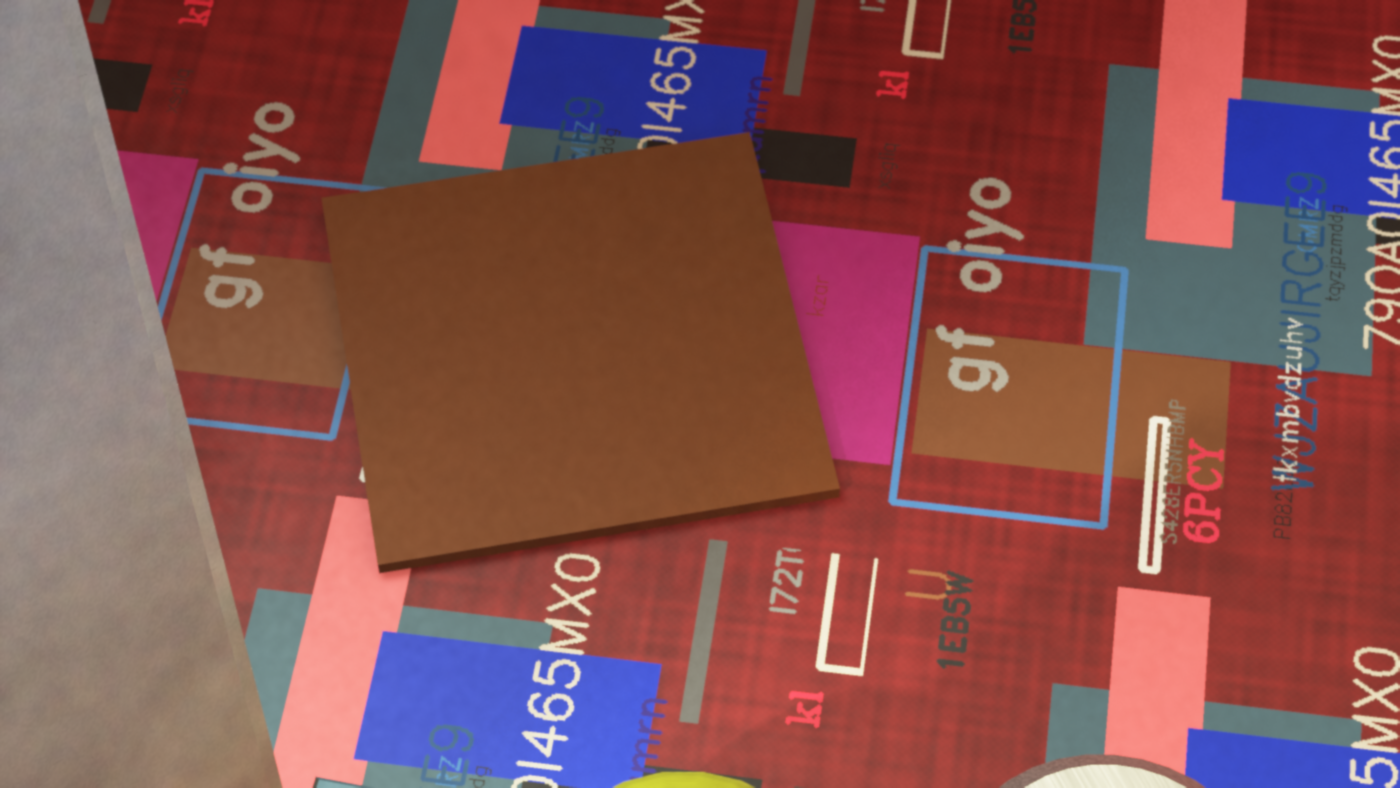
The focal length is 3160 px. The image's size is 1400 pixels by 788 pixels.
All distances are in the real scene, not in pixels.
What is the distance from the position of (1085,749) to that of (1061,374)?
0.10m

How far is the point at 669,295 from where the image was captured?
727 mm

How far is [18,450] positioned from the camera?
49.1cm

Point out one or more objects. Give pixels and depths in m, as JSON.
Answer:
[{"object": "tile", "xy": [572, 352], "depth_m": 0.718}]

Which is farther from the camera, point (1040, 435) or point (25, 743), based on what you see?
point (1040, 435)

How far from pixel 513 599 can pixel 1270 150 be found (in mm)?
215

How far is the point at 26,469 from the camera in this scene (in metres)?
0.50

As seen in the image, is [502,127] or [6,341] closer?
[6,341]

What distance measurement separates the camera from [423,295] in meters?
0.73

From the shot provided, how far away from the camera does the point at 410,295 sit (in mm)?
728

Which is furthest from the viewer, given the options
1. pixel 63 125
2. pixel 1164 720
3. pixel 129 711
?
pixel 1164 720

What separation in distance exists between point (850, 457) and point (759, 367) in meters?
0.03

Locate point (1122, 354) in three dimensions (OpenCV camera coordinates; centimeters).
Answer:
(9.6, -0.9, 72.1)

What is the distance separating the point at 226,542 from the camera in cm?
69.5

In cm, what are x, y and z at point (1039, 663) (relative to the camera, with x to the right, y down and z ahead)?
(7.3, 5.8, 67.6)

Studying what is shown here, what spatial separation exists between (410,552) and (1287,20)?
0.848 feet

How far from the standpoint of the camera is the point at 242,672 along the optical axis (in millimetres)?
608

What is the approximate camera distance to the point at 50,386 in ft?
1.61
